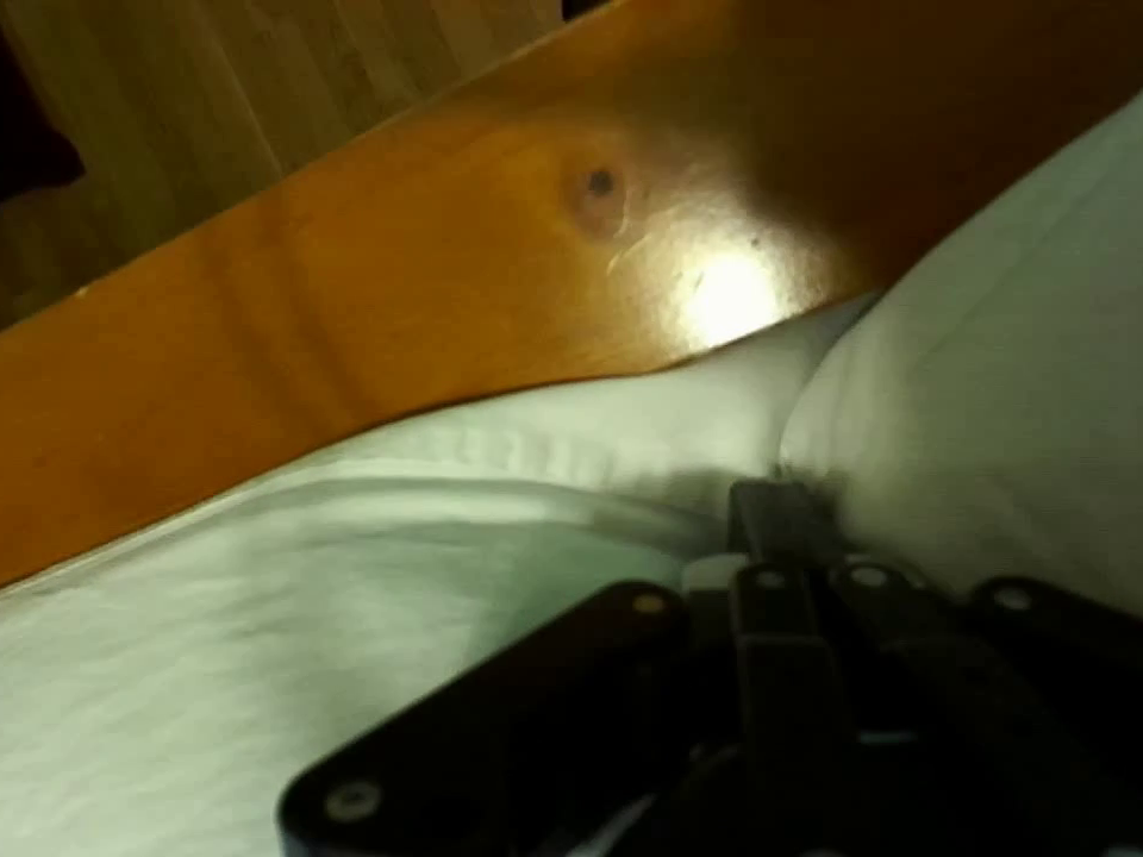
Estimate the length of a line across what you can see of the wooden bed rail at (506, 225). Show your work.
True size ≈ 5.9 cm
Opposite edges: (457, 90), (563, 382)
Size in the image = √((563 − 457)² + (382 − 90)²) = 311 px
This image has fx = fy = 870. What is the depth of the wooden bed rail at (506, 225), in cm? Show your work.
Distance = focal length × true size ÷ size in the image = 870 × 5.9 ÷ 311 = 16.5 cm
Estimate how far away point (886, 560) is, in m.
0.143
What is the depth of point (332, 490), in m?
0.190
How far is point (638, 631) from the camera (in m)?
0.114
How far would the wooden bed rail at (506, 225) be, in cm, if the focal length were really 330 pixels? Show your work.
Distance = focal length × true size ÷ size in the image = 330 × 5.9 ÷ 311 = 6.3 cm
